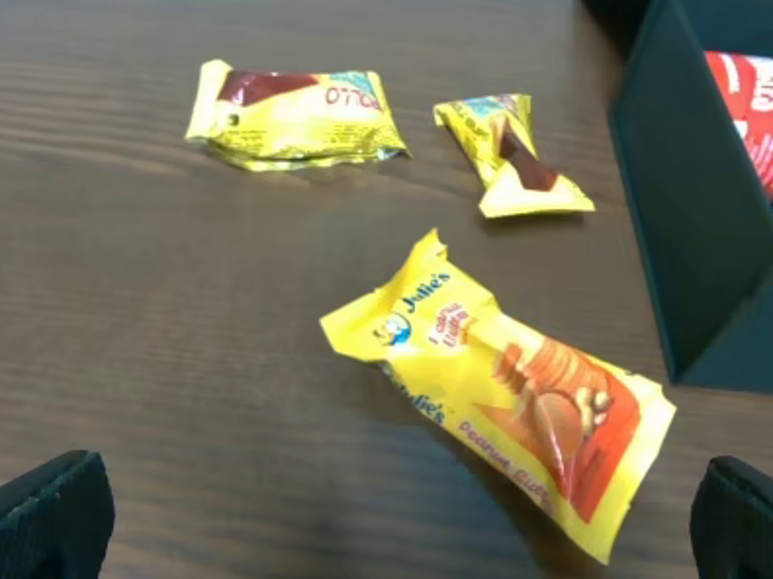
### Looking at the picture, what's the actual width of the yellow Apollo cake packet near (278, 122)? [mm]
46 mm

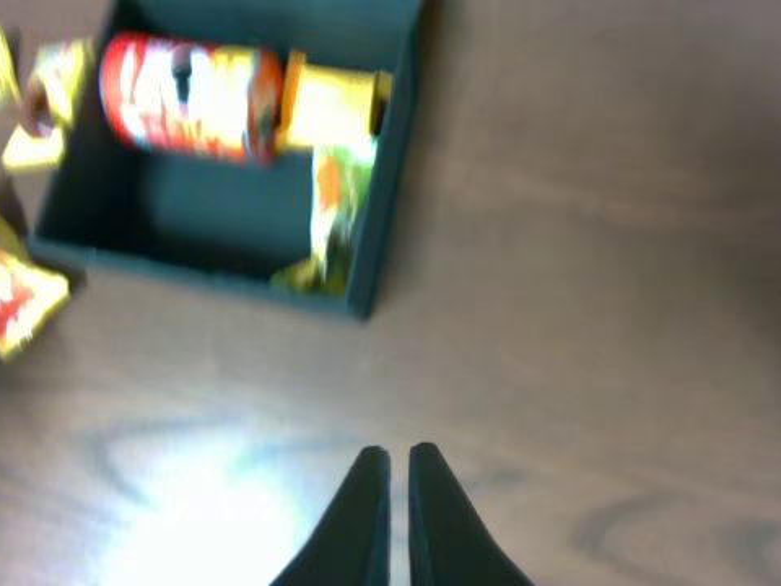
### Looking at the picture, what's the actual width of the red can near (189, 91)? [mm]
69 mm

